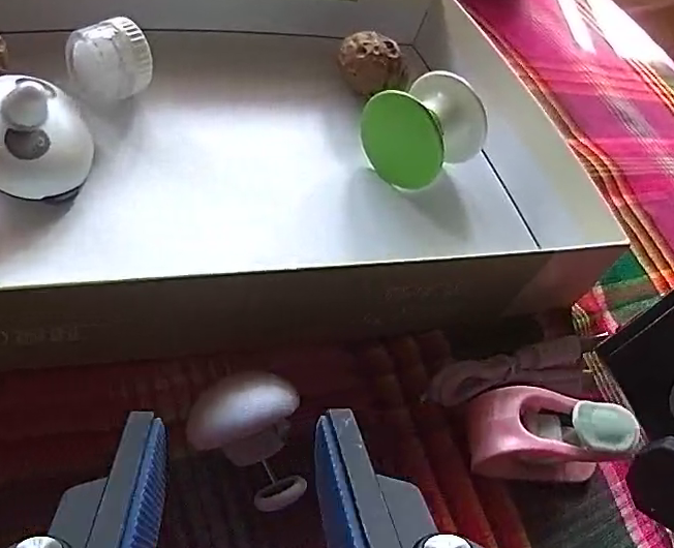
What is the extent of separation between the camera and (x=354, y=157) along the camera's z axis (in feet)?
0.721

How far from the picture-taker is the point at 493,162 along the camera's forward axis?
242 mm

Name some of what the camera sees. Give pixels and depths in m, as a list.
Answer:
- pink clip [533, 445]: 0.147 m
- box [135, 305]: 0.128 m
- white mushroom-shaped knob [244, 414]: 0.126 m

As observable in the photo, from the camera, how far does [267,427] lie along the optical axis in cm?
12.9

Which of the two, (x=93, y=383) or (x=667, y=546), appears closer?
(x=93, y=383)

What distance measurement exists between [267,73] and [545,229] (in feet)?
0.386

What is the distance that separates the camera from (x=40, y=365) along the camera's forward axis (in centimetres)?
13.5

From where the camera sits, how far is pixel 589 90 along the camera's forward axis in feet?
1.072

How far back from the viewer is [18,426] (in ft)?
0.425

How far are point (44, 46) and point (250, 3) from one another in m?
0.082

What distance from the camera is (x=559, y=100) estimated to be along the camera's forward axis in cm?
30.4

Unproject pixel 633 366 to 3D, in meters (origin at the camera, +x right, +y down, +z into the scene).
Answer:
(0.066, 0.020, 0.129)

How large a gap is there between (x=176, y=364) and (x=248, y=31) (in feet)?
0.503

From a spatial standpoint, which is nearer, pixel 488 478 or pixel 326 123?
pixel 488 478

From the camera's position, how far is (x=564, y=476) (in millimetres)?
163

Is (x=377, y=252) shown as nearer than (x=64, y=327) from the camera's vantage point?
No

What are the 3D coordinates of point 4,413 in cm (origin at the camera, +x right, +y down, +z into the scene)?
(-7.5, 3.3, 13.0)

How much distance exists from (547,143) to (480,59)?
5.1 centimetres
